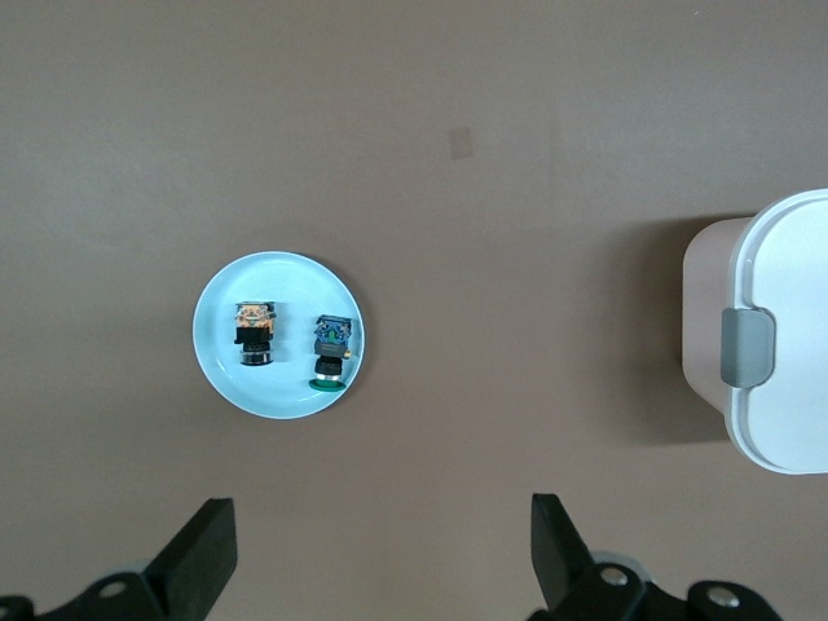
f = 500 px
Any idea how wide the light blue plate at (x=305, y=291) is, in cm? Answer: It measures about 18.5 centimeters.
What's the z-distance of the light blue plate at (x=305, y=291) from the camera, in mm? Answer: It's about 547 millimeters away.
